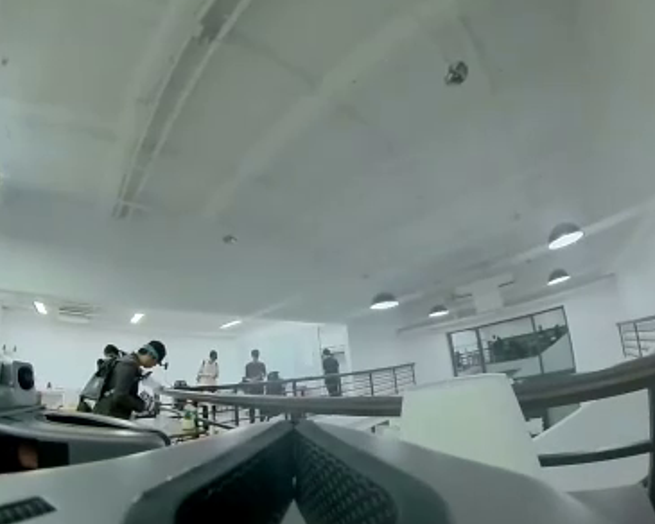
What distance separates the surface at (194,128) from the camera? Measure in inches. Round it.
104
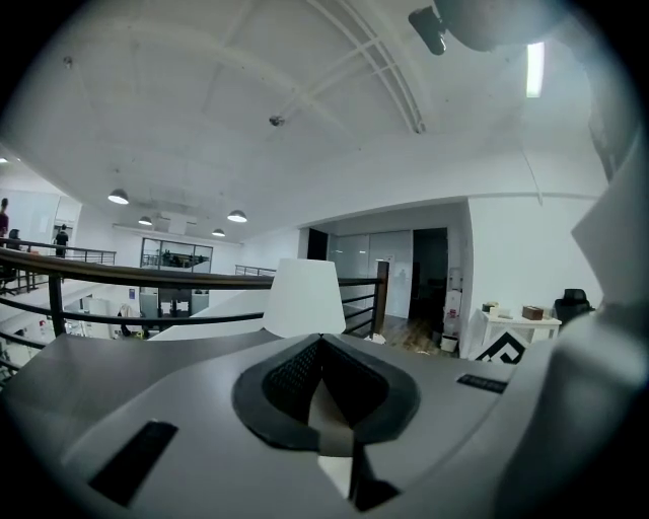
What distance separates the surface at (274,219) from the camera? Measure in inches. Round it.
175
